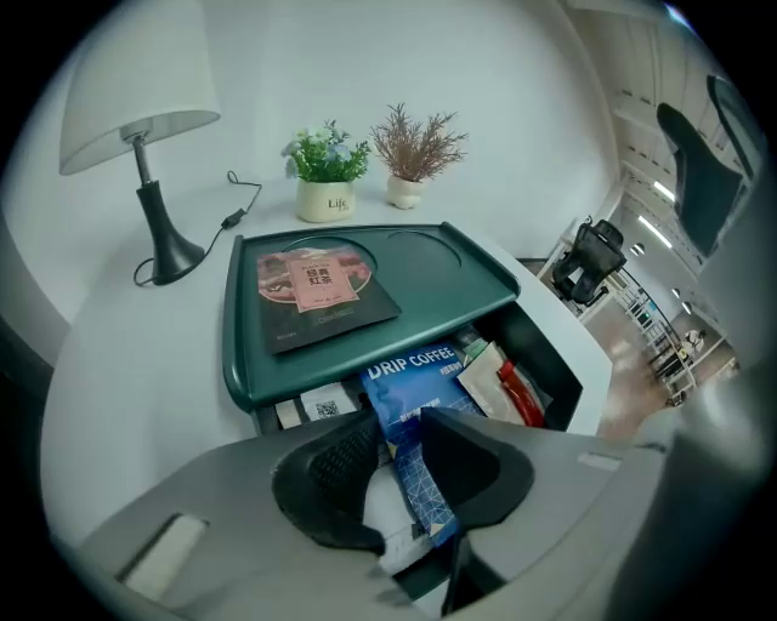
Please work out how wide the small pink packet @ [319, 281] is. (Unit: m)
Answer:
Roughly 0.04 metres.
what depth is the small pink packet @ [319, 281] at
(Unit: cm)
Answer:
It's roughly 12 centimetres from the lens.
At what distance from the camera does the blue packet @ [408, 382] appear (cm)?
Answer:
12 centimetres, roughly.
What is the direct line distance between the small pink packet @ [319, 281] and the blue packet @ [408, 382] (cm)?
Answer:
Close to 9 centimetres.
